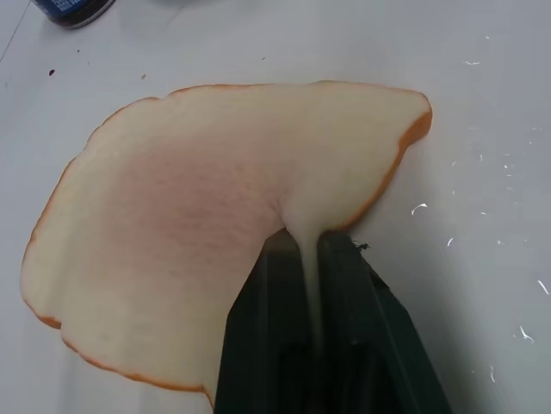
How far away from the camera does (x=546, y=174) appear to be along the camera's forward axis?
0.084 m

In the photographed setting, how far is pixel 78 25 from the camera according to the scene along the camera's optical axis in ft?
0.684

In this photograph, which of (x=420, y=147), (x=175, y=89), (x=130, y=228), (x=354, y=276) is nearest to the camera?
(x=354, y=276)

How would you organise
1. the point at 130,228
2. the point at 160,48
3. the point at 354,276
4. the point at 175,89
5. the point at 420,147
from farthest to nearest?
the point at 160,48 > the point at 175,89 > the point at 130,228 > the point at 420,147 > the point at 354,276

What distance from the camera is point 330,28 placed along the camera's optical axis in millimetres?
128

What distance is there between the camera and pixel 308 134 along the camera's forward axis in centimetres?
10.3

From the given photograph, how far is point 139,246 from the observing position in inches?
4.37

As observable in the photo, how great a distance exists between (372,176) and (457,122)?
30 millimetres

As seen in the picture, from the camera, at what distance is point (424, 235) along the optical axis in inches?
3.49

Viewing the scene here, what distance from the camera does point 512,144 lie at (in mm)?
90

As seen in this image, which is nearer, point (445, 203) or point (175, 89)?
point (445, 203)

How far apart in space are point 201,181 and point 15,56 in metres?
0.210

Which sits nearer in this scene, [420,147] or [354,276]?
[354,276]

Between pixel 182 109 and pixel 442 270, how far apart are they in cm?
10.5

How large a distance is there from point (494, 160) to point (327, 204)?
4.6 centimetres

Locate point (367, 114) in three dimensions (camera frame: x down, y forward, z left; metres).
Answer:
(-0.029, 0.101, -0.028)

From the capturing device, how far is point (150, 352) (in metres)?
0.094

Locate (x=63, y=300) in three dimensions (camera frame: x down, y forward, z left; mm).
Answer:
(30, 114, 72)

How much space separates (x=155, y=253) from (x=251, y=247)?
3.3 centimetres

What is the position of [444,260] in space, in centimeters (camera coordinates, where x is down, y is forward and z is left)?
(1.2, 8.5, -4.3)

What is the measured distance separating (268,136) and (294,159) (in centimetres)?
1.4

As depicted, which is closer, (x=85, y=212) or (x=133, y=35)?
(x=85, y=212)

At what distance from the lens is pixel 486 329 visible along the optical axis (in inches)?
2.98
